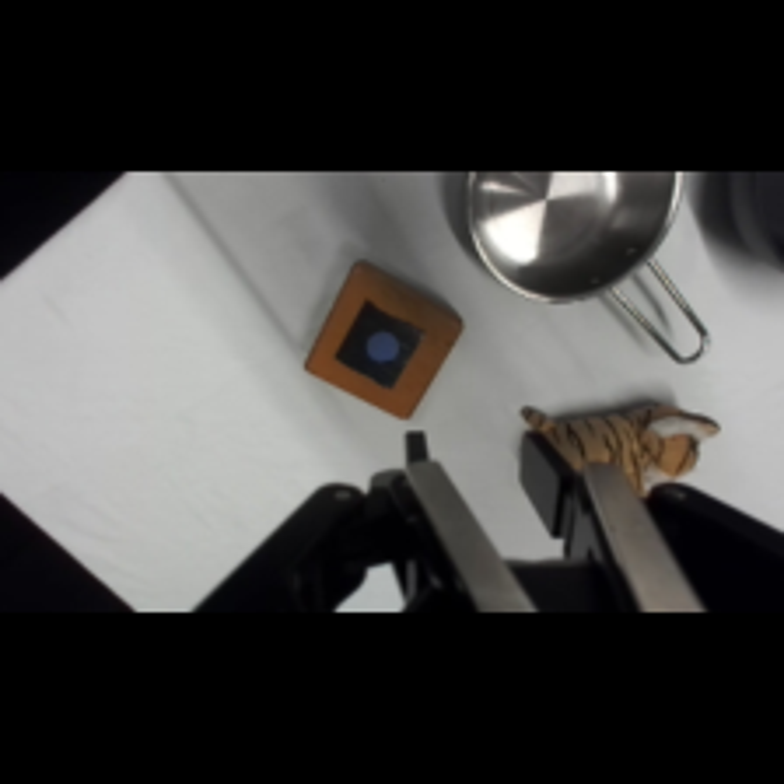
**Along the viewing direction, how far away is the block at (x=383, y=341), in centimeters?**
30.5 cm

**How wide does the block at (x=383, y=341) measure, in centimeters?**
8.8 cm

